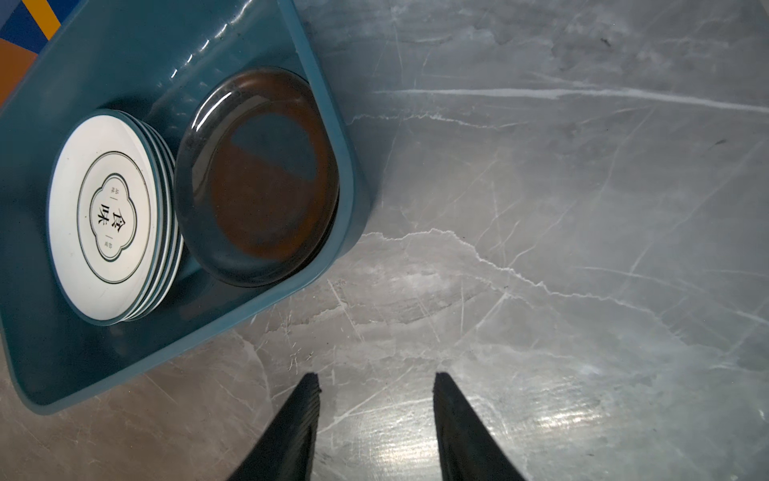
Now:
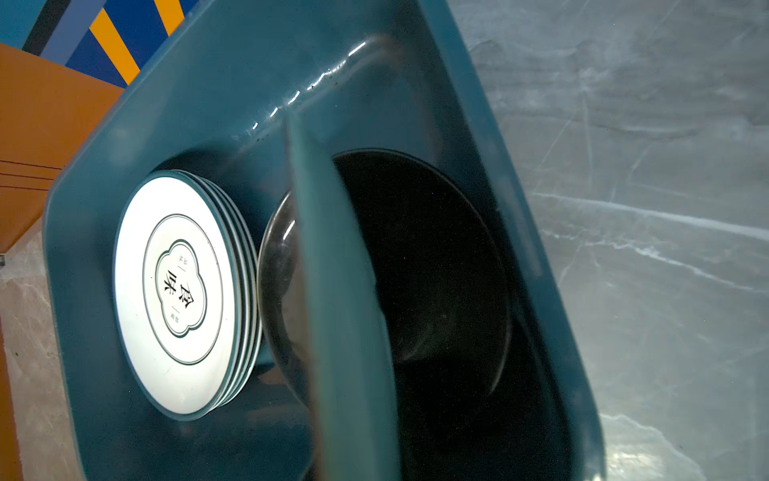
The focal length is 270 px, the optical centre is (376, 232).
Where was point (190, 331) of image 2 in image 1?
[122, 251]
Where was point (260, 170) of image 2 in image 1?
[182, 110]
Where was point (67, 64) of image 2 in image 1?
[1, 35]
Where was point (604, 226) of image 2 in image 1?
[412, 105]
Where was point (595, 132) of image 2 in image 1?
[402, 46]
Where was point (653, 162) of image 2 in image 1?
[433, 60]
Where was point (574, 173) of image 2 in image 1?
[393, 74]
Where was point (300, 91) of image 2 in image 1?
[210, 40]
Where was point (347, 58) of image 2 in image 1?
[243, 10]
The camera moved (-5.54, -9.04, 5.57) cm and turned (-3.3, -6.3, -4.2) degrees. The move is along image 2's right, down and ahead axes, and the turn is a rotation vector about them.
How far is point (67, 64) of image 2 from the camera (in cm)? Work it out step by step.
Match in image 1: (1, 35)
Lens distortion: small, but non-square pixels can throw off triangulation
Depth by eye ≈ 25.7 cm
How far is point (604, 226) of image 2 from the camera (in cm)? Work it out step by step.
Match in image 1: (412, 105)
Lens distortion: small, but non-square pixels can throw off triangulation
Depth by eye ≈ 12.8 cm
